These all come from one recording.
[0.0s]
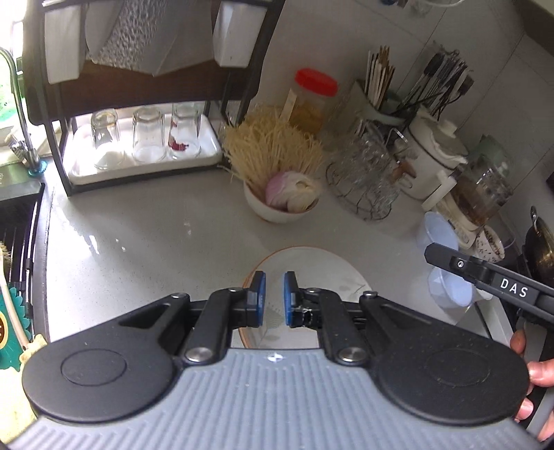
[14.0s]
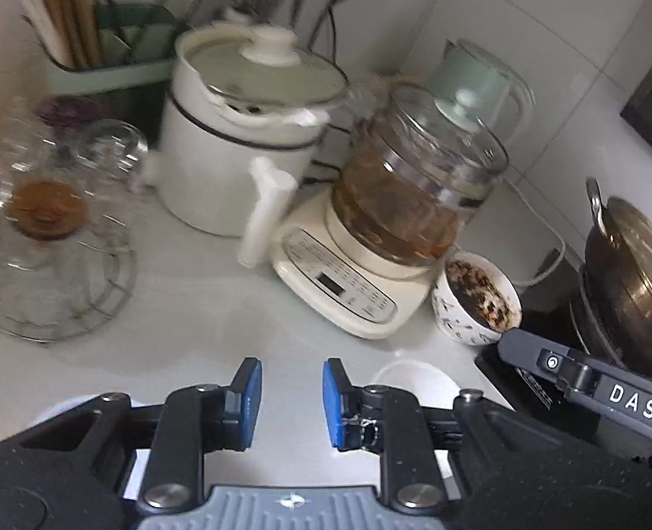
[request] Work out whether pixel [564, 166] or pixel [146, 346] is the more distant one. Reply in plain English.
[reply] That would be pixel [564, 166].
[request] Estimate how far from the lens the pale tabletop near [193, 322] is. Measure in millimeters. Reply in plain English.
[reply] Roughly 391 millimeters.
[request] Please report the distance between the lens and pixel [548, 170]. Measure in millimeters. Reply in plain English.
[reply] Its depth is about 859 millimeters.
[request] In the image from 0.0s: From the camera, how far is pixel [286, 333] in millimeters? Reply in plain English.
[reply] Estimated at 310 millimeters.
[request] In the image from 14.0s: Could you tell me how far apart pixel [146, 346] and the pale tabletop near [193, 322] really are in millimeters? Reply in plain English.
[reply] I'd say 52 millimeters.
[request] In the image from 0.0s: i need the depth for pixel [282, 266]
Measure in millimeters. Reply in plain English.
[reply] Approximately 338 millimeters.
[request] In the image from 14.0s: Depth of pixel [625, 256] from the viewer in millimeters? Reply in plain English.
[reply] Roughly 476 millimeters from the viewpoint.
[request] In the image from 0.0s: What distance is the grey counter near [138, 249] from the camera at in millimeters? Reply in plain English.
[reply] About 318 millimeters from the camera.
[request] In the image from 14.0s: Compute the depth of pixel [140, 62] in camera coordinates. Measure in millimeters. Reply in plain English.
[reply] Roughly 399 millimeters.
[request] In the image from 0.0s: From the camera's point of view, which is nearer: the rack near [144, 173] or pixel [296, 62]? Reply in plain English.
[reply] Looks like the rack near [144, 173].
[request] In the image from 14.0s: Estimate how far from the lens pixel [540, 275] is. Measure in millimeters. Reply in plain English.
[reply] Approximately 715 millimeters.
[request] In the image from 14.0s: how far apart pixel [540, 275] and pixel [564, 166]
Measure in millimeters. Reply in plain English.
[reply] My estimate is 295 millimeters.
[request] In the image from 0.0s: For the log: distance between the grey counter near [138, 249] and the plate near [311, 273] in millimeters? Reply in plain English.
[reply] I get 243 millimeters.
